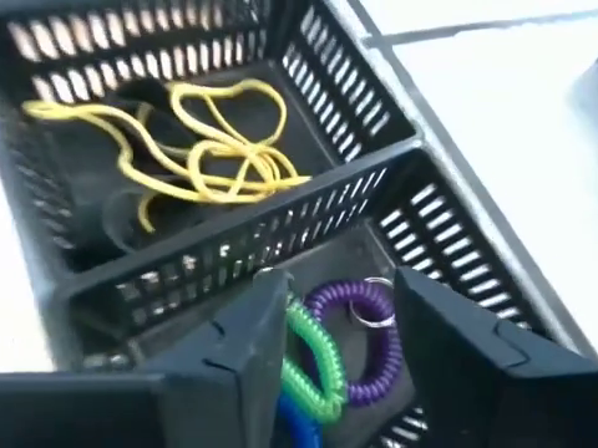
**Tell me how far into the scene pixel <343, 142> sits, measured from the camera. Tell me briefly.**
The depth is 0.231 meters.

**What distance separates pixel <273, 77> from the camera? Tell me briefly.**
0.246 meters or so.

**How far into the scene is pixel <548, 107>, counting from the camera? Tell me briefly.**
Approximately 1.654 meters.

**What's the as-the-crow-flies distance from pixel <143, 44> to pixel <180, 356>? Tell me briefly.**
Close to 0.174 meters.

